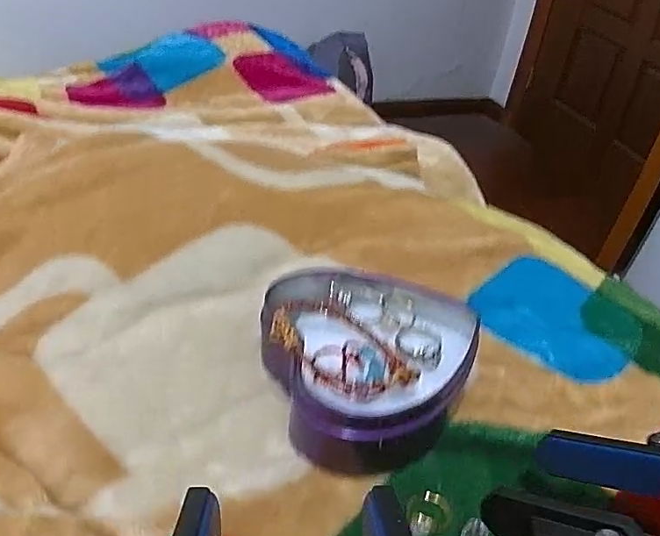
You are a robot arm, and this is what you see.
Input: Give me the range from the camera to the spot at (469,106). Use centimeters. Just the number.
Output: 217.0
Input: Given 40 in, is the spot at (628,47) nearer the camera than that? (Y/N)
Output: N
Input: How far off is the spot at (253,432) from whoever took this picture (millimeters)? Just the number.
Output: 215
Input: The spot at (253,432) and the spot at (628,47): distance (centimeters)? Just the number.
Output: 194.5
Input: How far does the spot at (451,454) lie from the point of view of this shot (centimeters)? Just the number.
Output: 21.6
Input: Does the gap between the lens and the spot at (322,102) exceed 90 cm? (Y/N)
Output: N
